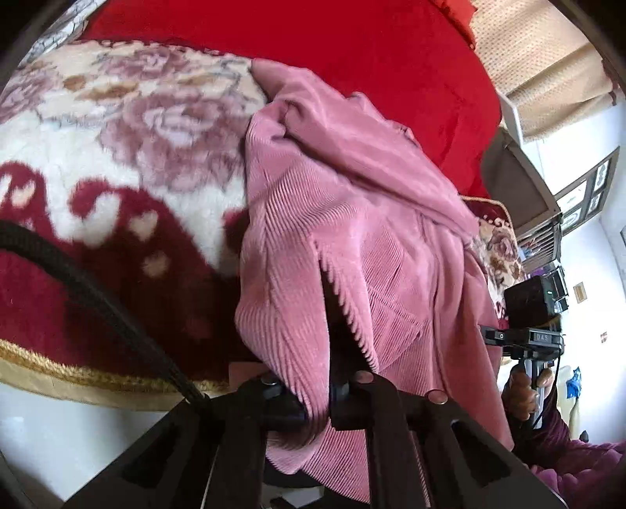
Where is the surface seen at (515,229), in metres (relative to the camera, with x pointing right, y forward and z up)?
(0.910, 0.774, 0.178)

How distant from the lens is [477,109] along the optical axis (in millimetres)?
525

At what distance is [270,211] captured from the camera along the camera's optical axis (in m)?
0.122

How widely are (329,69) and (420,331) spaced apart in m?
0.495

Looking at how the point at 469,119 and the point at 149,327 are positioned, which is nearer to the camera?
the point at 149,327

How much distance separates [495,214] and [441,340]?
0.743 metres

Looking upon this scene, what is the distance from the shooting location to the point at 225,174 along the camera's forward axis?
0.138 m

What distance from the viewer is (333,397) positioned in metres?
0.076

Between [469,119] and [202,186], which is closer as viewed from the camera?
[202,186]

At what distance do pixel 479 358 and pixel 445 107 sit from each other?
26.00 inches

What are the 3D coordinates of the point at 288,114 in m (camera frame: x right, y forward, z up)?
(-0.020, 0.169, 0.128)

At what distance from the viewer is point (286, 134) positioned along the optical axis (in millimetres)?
175

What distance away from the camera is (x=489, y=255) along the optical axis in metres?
0.609

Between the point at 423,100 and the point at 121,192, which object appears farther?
the point at 423,100

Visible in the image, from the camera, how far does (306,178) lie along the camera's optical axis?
0.147 metres

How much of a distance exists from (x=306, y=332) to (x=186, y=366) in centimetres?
6.2

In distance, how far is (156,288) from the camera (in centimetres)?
9.6

